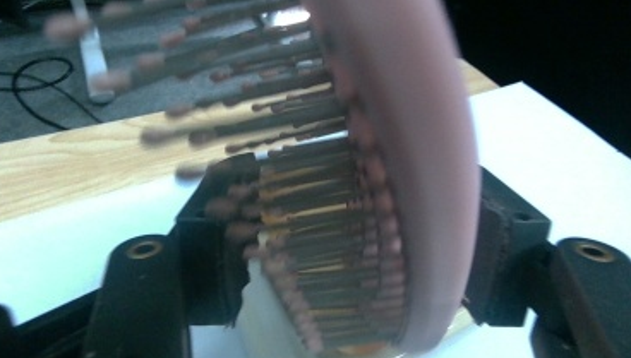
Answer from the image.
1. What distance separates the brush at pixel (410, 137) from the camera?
5.5cm from the camera.
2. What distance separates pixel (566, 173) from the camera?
34.0cm from the camera.
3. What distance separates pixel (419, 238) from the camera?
6.6cm from the camera.
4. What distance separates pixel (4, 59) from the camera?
124.5cm from the camera.
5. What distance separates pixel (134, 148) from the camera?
30.4cm from the camera.
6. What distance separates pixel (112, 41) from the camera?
141.6cm from the camera.
